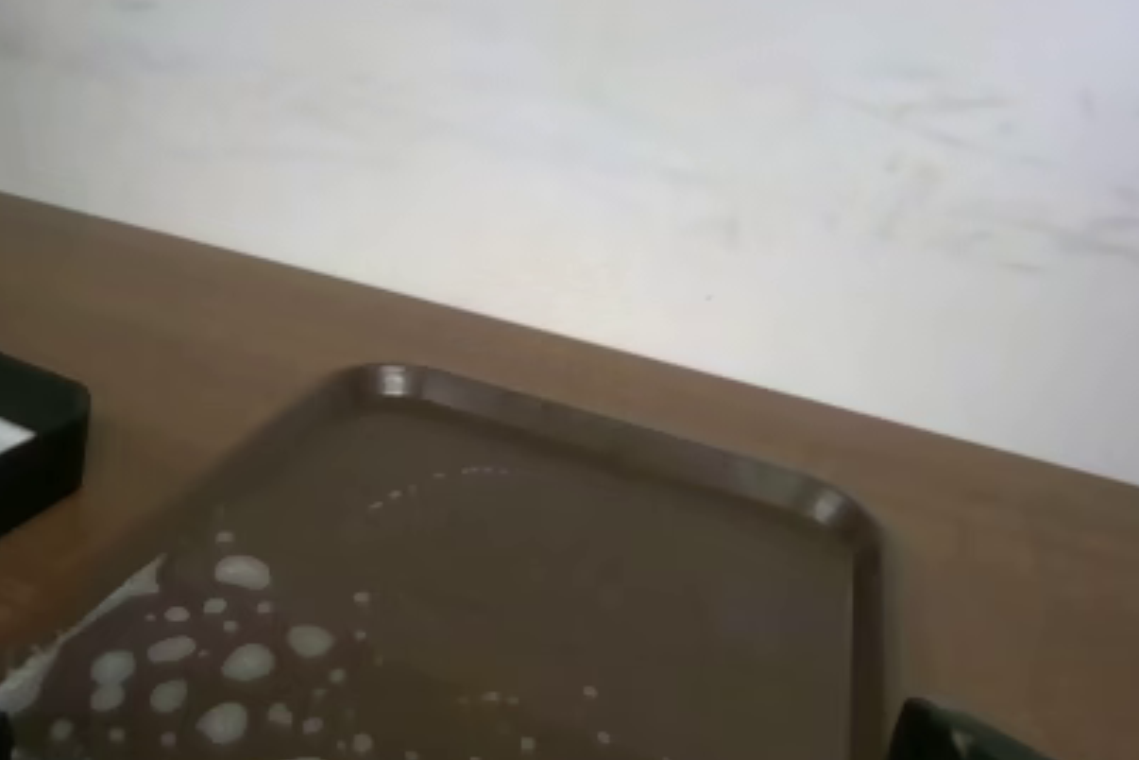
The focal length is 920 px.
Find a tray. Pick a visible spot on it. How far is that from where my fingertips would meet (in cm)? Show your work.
Where the fingertips would meet: pixel (440, 740), depth: about 9.5 cm
Tray: pixel (585, 585), depth: about 40.3 cm
Forward = object depth - fingertip depth = 40.3 - 9.5 = 30.8 cm
Right of the fingertips: about 6.3 cm
Down from the fingertips: about 4.5 cm
Total distance = sqrt(forward^2 + right^2 + down^2) = sqrt(30.8^2 + 6.3^2 + 4.5^2) = 31.8 cm
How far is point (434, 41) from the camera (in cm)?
60.1
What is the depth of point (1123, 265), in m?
0.502
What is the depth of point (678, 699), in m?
0.348
